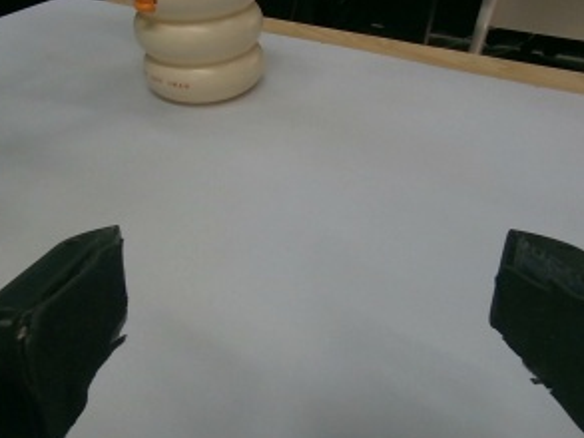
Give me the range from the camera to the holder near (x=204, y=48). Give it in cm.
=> Roughly 31.3 centimeters.
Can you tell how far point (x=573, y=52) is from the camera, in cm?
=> Roughly 182.5 centimeters.
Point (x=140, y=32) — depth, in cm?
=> Roughly 31.7 centimeters.
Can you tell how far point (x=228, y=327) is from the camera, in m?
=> Roughly 0.193 meters.
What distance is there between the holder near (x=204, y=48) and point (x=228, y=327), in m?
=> Roughly 0.213 meters.
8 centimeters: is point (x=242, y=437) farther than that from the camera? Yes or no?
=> Yes.
